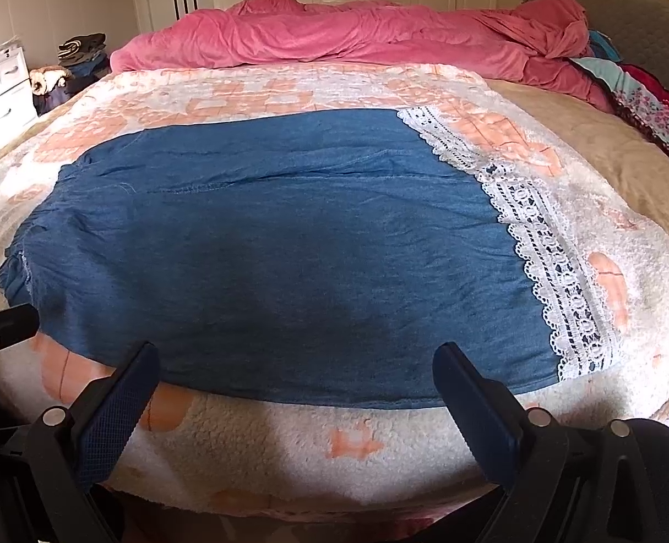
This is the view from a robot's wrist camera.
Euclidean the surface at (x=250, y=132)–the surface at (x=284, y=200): 0.16 metres
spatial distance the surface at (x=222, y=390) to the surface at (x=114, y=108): 0.68 metres
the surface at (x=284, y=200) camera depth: 0.27 metres
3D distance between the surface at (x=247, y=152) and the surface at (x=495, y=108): 0.45 metres
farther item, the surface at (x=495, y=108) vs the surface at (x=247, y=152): The surface at (x=495, y=108)
